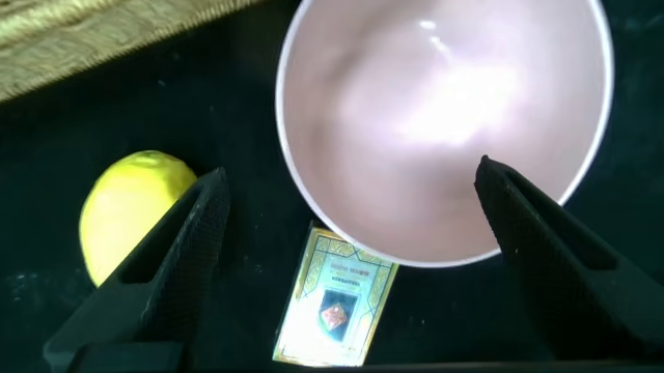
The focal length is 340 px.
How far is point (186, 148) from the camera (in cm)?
20.2
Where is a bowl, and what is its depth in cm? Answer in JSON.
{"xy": [427, 83], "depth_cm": 20.0}
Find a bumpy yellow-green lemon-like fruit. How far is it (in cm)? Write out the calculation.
Pixel: (146, 180)
Opposite edges: (83, 249), (168, 155)
Apparent size = √((168 - 83)² + (249 - 155)²) = 127 px
Real size ≈ 6.0 cm
Distance from the camera = focal length × real size / apparent size = 340 × 6.0 / 127 = 16.1 cm
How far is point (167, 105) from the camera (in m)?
0.197
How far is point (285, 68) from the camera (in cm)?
13.6
